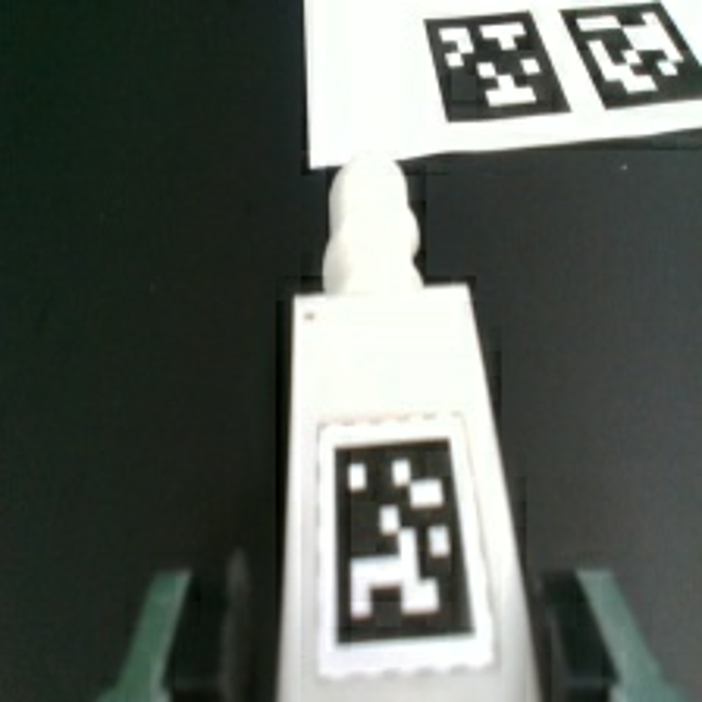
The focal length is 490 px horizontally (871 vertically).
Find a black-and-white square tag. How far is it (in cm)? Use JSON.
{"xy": [493, 67], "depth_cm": 20.5}
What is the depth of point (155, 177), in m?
0.176
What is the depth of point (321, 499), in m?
0.080
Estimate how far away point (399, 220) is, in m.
0.106
